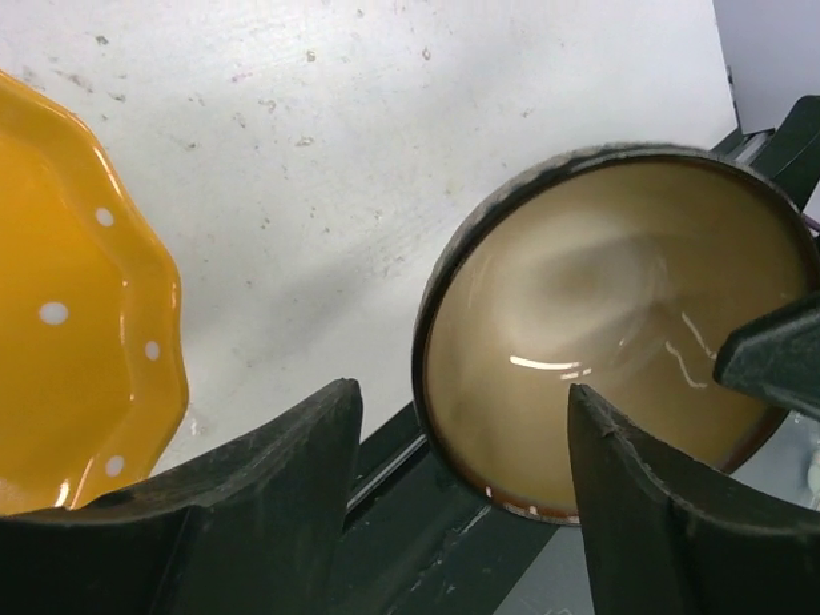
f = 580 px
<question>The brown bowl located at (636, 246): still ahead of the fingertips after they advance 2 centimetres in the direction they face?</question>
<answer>yep</answer>
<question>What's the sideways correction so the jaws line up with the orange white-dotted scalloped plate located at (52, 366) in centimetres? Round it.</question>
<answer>left by 14</answer>
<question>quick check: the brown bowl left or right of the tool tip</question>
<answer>right</answer>
